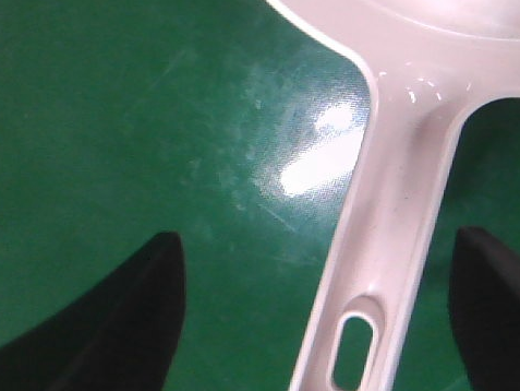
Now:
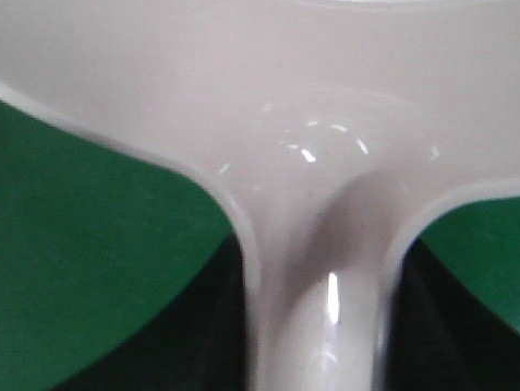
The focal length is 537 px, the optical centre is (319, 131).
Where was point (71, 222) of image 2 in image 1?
[202, 93]
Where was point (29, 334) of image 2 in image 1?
[134, 200]
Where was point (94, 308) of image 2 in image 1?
[191, 180]
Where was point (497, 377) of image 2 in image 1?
on the gripper
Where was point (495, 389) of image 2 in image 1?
on the gripper
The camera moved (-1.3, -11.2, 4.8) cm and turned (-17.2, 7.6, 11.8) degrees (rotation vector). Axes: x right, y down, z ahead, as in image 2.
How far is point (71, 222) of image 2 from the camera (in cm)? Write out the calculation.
Match in image 1: (202, 93)
Lens distortion: small
Without the rotation = (202, 93) rotated by (17.2, -7.6, -11.8) degrees = (91, -46)
Parallax in y = -46 − 222 = -268 px
Pixels from centre = -46 − 131 = -177 px
Depth = (focal length × move down − pixels from centre × move ahead) ÷ parallax = (537 × (-11.2) − (-177) × 4.8) ÷ (-268) = (-6014.4 − (-849.6)) ÷ (-268) = -5164.8 ÷ (-268) = 19.3 cm
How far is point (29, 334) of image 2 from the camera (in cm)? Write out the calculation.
Match in image 1: (134, 200)
Lens distortion: small
Without the rotation = (134, 200) rotated by (17.2, -7.6, -11.8) degrees = (53, 84)
Parallax in y = 84 − 334 = -250 px
Pixels from centre = 84 − 131 = -47 px
Depth = (focal length × move down − pixels from centre × move ahead) ÷ parallax = (537 × (-11.2) − (-47) × 4.8) ÷ (-250) = (-6014.4 − (-225.6)) ÷ (-250) = -5788.8 ÷ (-250) = 23.2 cm
